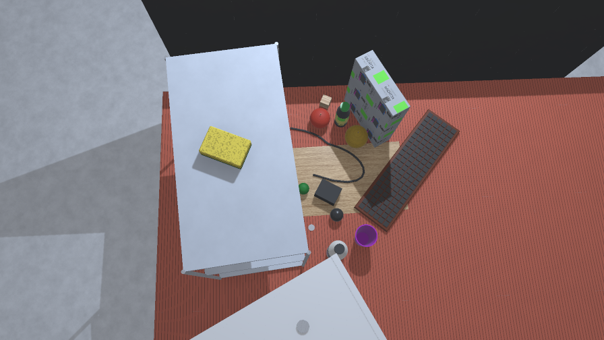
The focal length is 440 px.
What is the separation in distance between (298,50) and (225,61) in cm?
72.6

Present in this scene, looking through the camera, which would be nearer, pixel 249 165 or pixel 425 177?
pixel 249 165

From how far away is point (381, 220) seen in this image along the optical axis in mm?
1421

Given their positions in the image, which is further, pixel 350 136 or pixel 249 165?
pixel 350 136

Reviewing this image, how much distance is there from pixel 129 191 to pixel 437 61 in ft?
4.98

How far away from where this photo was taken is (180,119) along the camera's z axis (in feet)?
3.27

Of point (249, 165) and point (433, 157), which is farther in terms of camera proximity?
point (433, 157)

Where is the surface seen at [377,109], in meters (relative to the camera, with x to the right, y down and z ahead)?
(0.222, -0.178, 1.313)

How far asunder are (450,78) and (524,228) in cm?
82.7

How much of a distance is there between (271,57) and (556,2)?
107.0 cm

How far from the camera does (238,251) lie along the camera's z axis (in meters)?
0.92

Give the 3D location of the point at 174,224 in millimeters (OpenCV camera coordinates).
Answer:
(-408, 173, 1421)

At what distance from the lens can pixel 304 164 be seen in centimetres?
148.2

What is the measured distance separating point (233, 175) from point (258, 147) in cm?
8.3

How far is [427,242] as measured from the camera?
1.42m

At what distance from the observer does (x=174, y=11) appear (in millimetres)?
1440

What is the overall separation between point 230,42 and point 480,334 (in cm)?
129.0

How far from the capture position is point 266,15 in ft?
4.87

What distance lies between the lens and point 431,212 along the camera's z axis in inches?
57.07

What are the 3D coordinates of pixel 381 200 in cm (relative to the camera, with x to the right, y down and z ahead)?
(25.6, 9.9, 143.8)

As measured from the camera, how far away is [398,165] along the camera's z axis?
147.1cm
